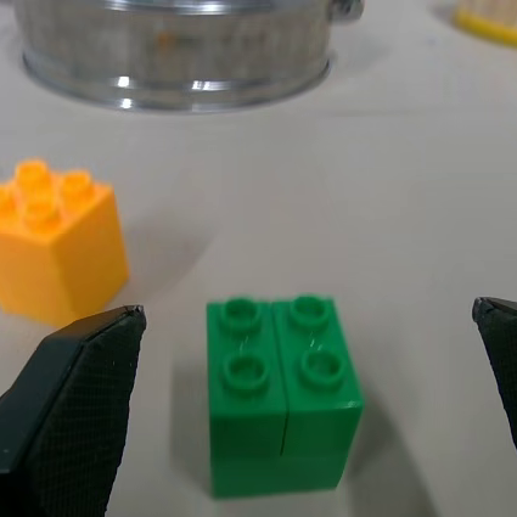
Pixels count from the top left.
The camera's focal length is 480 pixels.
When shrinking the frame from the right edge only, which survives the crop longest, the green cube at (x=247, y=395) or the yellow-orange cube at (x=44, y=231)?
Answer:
the yellow-orange cube
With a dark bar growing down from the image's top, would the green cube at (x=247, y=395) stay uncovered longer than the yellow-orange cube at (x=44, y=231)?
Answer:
yes
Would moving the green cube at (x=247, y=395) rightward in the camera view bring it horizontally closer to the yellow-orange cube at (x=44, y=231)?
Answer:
no
